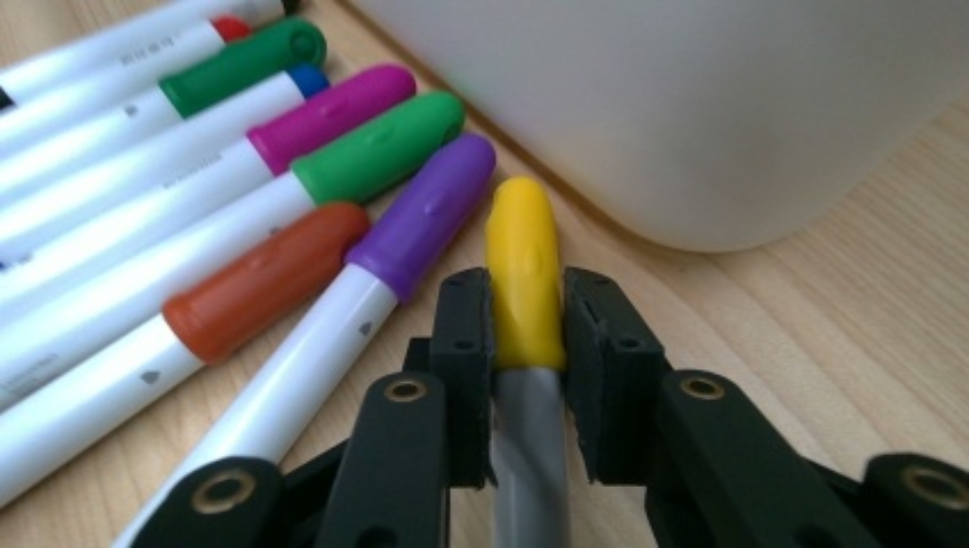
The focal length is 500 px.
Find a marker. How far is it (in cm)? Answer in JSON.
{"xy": [261, 425], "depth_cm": 9.4}
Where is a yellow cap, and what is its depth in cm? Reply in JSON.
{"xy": [519, 231], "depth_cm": 9.8}
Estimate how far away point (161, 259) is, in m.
0.111
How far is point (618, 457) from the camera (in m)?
0.074
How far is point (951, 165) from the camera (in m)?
0.136
